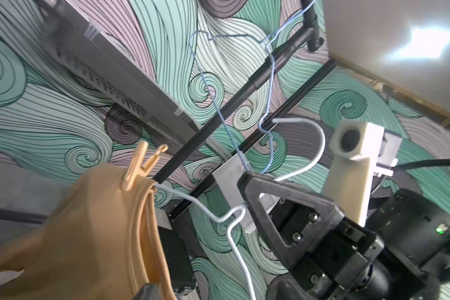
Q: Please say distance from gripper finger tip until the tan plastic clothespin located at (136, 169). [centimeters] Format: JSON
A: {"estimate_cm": 18.3}
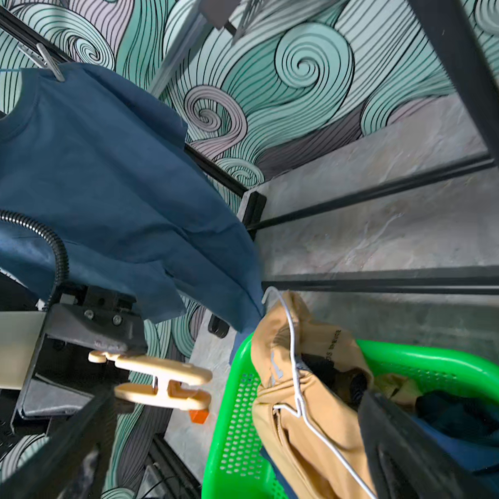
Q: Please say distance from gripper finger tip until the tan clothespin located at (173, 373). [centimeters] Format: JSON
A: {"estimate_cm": 6.8}
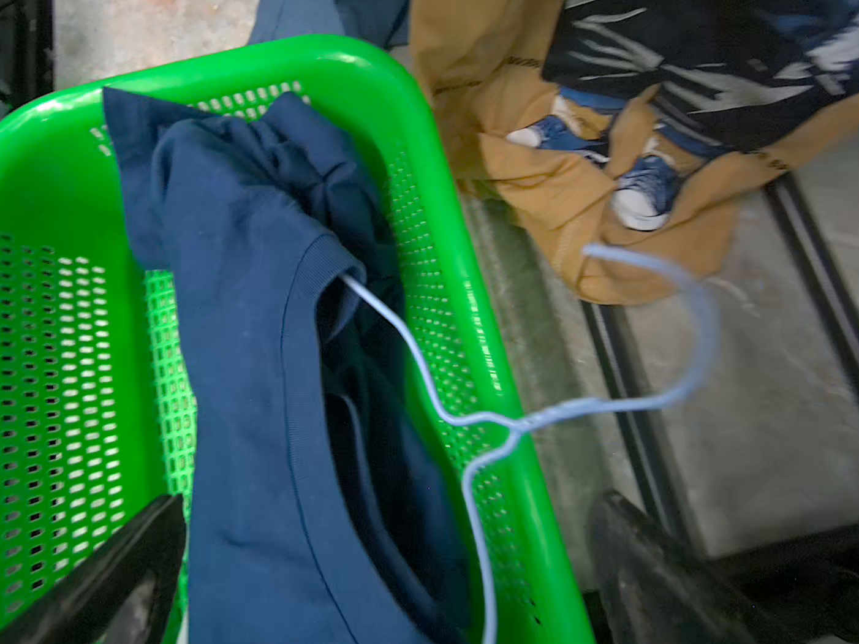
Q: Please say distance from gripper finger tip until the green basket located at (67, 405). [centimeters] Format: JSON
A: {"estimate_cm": 23.5}
